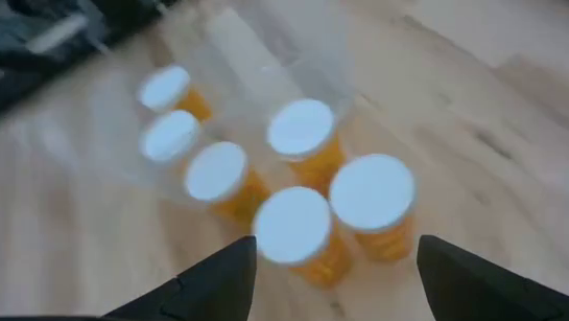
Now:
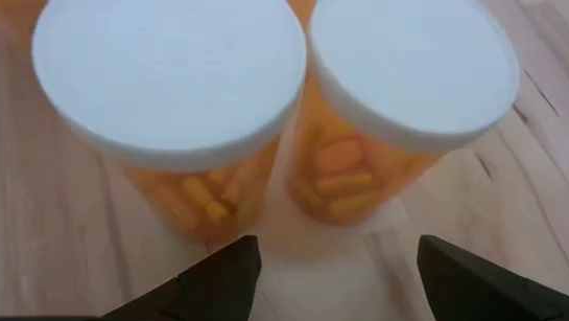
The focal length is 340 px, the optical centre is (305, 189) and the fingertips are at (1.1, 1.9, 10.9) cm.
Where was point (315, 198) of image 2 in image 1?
[374, 253]
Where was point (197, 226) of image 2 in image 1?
[323, 281]
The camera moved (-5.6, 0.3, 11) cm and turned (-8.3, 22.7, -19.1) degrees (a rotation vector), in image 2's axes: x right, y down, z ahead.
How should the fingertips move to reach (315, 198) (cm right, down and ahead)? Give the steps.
Match in image 1: (374, 253)
Lens distortion: small
Without the rotation = (374, 253) rotated by (8.3, -22.7, 19.1) degrees = (223, 200)
Disparity in x = 223 − 315 = -92 px
Pixels from centre = 223 − 305 = -82 px
Depth = (focal length × move right − pixels from centre × move ahead) ÷ disparity = (340 × (-5.6) − (-82) × 11) ÷ (-92) = (-1904 − (-902)) ÷ (-92) = -1002 ÷ (-92) = 10.9 cm
Right of the camera = (x − centre x) × depth ÷ focal length = (315 − 305) × 10.9 ÷ 340 = 0.3 cm
Down from the camera = (y − centre y) × depth ÷ focal length = (198 − 189) × 10.9 ÷ 340 = 0.3 cm
From the fingertips = (right, down, depth) − fingertips = (0.3, 0.3, 10.9) − (1.1, 1.9, 10.9) = (-0.8, -1.6, 0.0) cm
Between the fingers? maybe
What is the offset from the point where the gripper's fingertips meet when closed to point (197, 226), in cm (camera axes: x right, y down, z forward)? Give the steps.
Match in image 1: (323, 281)
Lens distortion: small
Without the rotation = (323, 281) rotated by (8.3, -22.7, 19.1) degrees = (162, 213)
Disparity in x = 162 − 197 = -35 px
Pixels from centre = 162 − 305 = -143 px
Depth = (focal length × move right − pixels from centre × move ahead) ÷ disparity = (340 × (-5.6) − (-143) × 11) ÷ (-35) = (-1904 − (-1573)) ÷ (-35) = -331 ÷ (-35) = 9.5 cm
Right of the camera = (x − centre x) × depth ÷ focal length = (197 − 305) × 9.5 ÷ 340 = -3.0 cm
Down from the camera = (y − centre y) × depth ÷ focal length = (226 − 189) × 9.5 ÷ 340 = 1.0 cm
From the fingertips = (right, down, depth) − fingertips = (-3.0, 1.0, 9.5) − (1.1, 1.9, 10.9) = (-4.1, -0.9, -1.4) cm
Between the fingers? maybe
